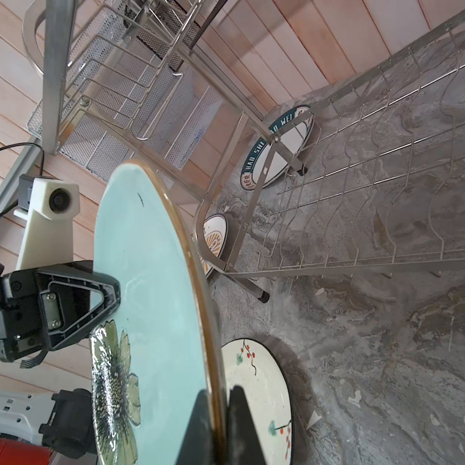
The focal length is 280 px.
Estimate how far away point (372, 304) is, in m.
0.29
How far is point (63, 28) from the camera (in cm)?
14.7
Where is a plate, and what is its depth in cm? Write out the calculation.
Position in the image: (253, 371)
Opposite edges: (234, 340), (291, 457)
Size in the image = √((291 − 234)² + (457 − 340)²) = 130 px
Actual size ≈ 15.7 cm
Depth = focal length × actual size / size in the image = 280 × 15.7 / 130 = 33.8 cm
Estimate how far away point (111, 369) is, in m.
0.22
